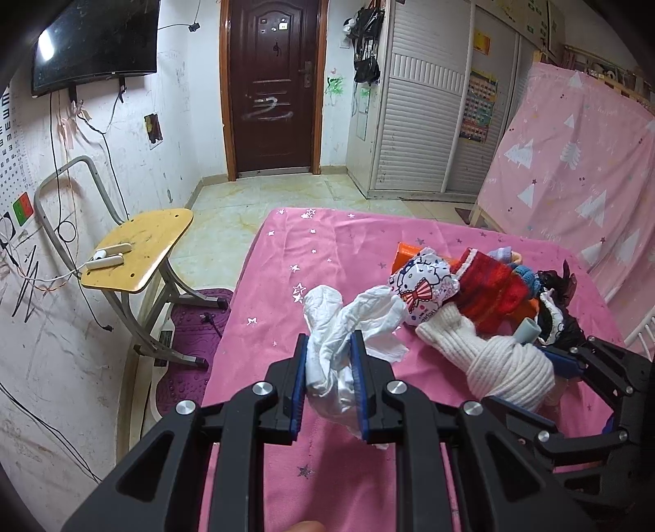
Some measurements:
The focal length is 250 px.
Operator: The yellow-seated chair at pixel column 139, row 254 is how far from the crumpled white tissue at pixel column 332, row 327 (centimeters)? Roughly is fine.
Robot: about 68 cm
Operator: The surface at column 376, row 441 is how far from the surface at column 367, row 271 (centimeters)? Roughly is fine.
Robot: about 19 cm
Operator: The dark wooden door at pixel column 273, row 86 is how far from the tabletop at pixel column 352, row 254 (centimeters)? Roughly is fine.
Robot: about 224 cm
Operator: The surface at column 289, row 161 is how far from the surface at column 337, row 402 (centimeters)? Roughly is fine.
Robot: about 248 cm
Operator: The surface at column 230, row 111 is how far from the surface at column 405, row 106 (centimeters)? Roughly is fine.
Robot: about 148 cm
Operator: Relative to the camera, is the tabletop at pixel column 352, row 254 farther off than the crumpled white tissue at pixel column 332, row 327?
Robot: yes
